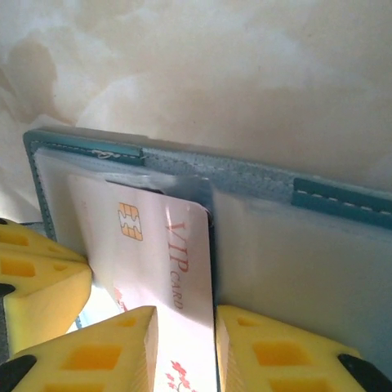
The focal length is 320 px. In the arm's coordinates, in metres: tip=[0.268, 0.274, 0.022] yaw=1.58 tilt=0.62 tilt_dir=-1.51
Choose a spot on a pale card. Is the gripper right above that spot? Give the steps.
Pale card: at (161, 245)
Spot straight below the gripper: (193, 314)
Offset right in the picture ≈ -0.013 m
Offset up in the picture ≈ 0.019 m
Picture right, in the arm's axes = (cos(yaw), sin(yaw)) = (cos(1.58), sin(1.58)) = (-0.009, 1.000)
Picture up, in the arm's axes = (-sin(yaw), cos(yaw)) = (-1.000, -0.009)
Move = offset right × picture right + offset up × picture up = -0.013 × (-0.009, 1.000) + 0.019 × (-1.000, -0.009) = (-0.019, -0.013) m
Goal = tip + move = (0.268, 0.274) + (-0.019, -0.013) = (0.249, 0.261) m
Distance to move = √((-0.019)² + (-0.013)²) = 0.023 m
Lined up (within 0.02 m)? 0.023 ≥ 0.02, so no
